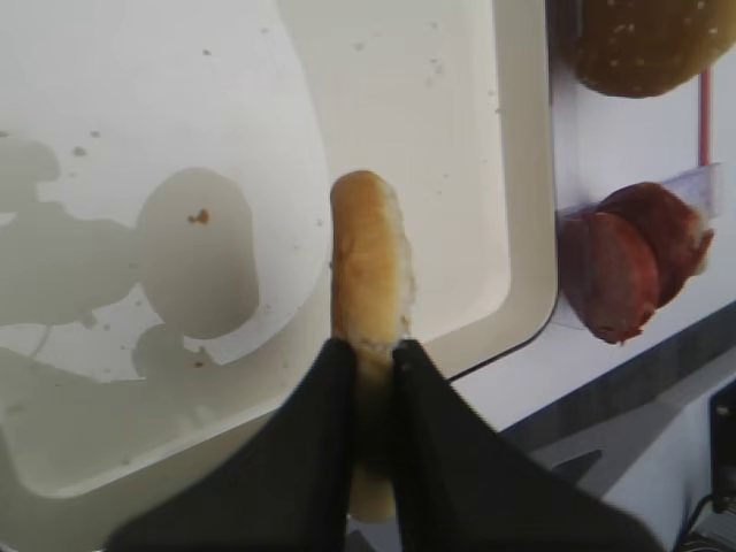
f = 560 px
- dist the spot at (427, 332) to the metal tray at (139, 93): 167 millimetres
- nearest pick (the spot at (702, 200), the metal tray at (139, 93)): the metal tray at (139, 93)
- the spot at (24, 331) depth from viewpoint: 186 millimetres
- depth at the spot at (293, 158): 227 millimetres
